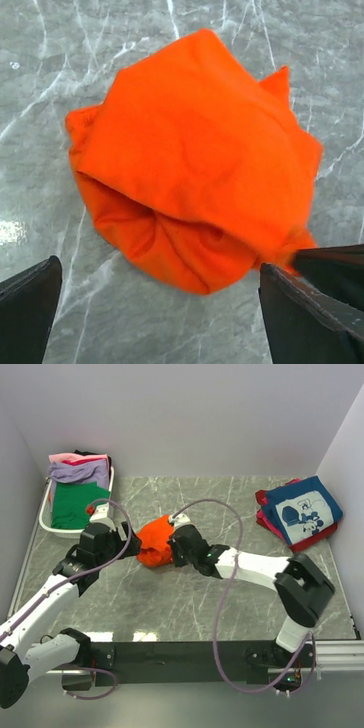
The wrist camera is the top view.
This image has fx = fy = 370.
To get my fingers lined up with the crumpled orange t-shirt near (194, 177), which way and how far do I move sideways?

1.9 centimeters to the right

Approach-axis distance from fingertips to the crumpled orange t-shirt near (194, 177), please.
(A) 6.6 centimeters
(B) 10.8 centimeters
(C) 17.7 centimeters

(B) 10.8 centimeters

